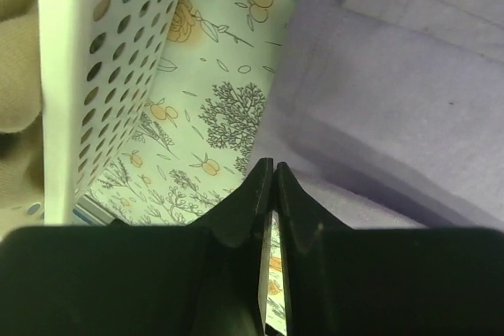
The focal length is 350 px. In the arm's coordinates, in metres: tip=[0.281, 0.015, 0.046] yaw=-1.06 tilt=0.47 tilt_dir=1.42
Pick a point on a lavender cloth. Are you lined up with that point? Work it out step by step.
Lavender cloth: pixel (387, 112)
Spot straight below the gripper: (297, 129)
Gap right in the image ~ 0.041 m
Gap up in the image ~ 0.020 m
Image right, in the arm's axes = (cos(yaw), sin(yaw)) = (cos(-1.06), sin(-1.06)) = (0.489, -0.872)
Image up, in the arm's axes = (-sin(yaw), cos(yaw)) = (0.872, 0.489)
Move = gap right * image right + gap up * image up = 0.041 * (0.489, -0.872) + 0.020 * (0.872, 0.489) = (0.037, -0.026) m
Target = tip + move = (0.281, 0.015) + (0.037, -0.026) = (0.318, -0.011) m
Length of the move = sqrt(0.037**2 + (-0.026)**2) = 0.045 m
Lined up (within 0.02 m)? 0.045 >= 0.02, so no
